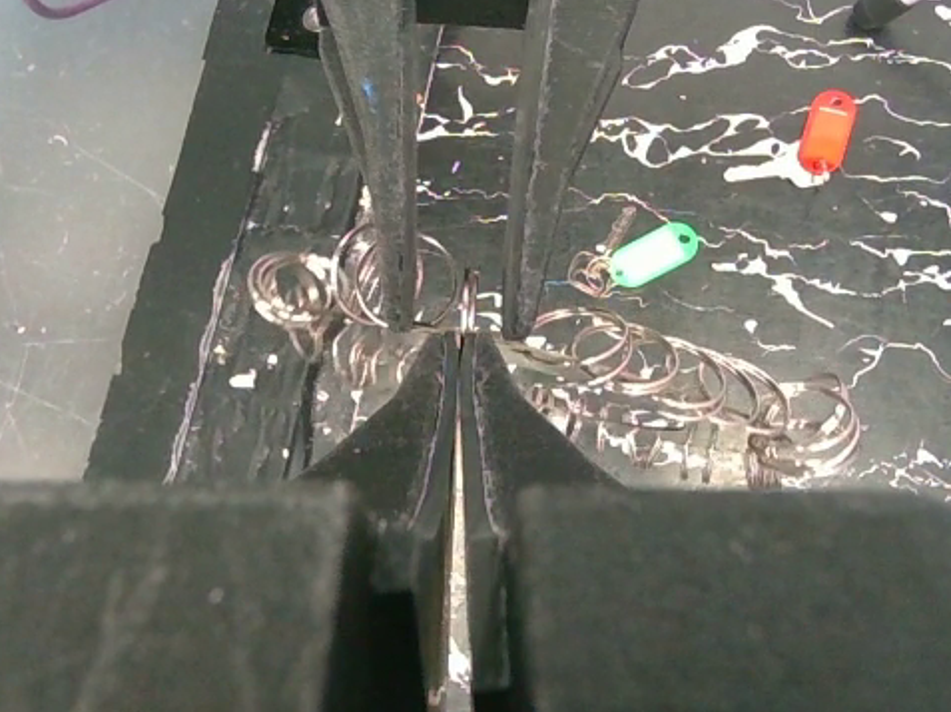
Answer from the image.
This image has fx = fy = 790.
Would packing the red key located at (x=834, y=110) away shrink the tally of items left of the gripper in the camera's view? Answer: no
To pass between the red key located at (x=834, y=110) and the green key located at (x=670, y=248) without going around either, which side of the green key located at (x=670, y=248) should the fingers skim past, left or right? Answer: right
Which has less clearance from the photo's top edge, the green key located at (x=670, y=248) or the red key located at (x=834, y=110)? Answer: the red key
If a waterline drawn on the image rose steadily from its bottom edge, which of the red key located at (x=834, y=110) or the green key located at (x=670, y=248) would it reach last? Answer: the red key
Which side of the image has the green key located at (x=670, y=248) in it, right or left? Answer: right
